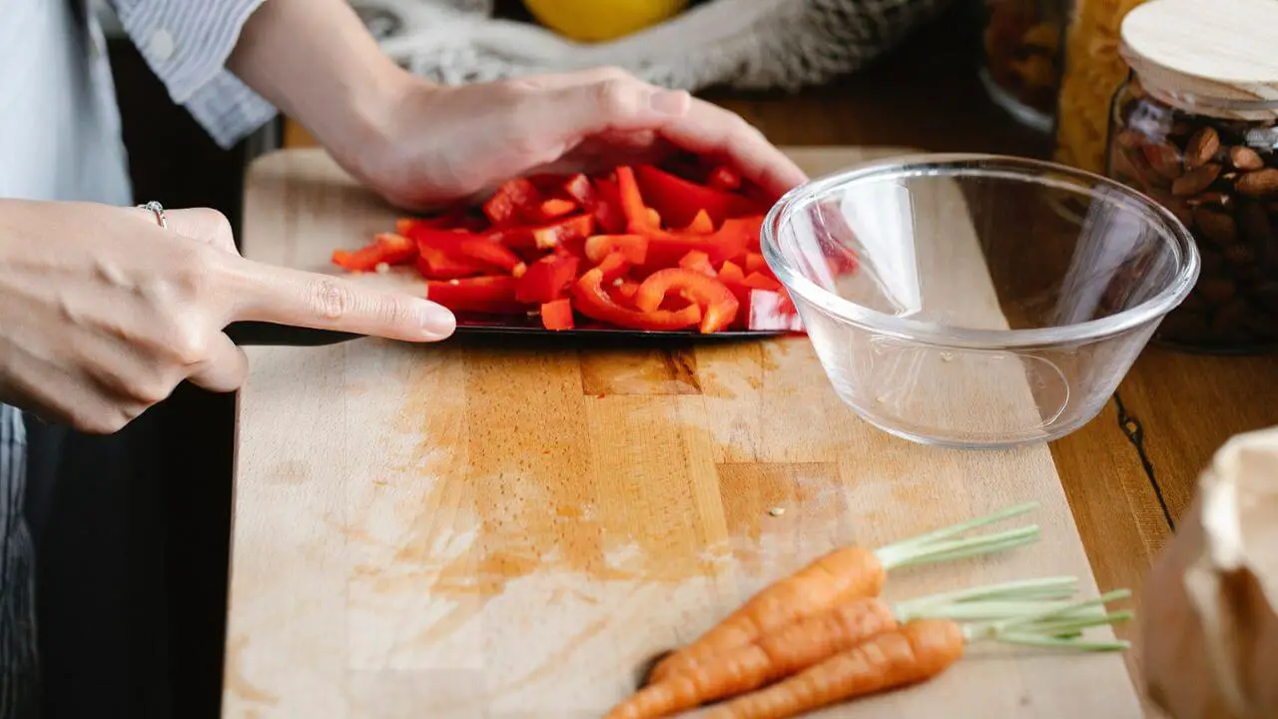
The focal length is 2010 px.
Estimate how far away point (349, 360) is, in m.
0.79
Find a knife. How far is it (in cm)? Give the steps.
Pixel: (332, 338)
Opposite edges: (229, 335), (777, 335)
Size in pixels = 777 - 229 = 548 px
True size ~ 21.6 cm
Depth = focal length * true size / size in pixels = 2010 * 21.6 / 548 = 79.2 cm
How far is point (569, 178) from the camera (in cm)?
87.1
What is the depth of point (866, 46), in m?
1.04
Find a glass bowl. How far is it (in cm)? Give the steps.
Pixel: (976, 290)
Opposite edges: (781, 282), (1180, 301)
Size in pixels = sqrt((1180 - 781)**2 + (301 - 282)**2) = 399 px
True size ~ 15.9 cm
Depth = focal length * true size / size in pixels = 2010 * 15.9 / 399 = 80.1 cm
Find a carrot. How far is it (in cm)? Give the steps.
Pixel: (841, 583)
Opposite edges: (653, 668), (1032, 506)
Size in pixels = sqrt((1032 - 653)**2 + (668 - 506)**2) = 412 px
True size ~ 13.9 cm
Depth = focal length * true size / size in pixels = 2010 * 13.9 / 412 = 67.8 cm
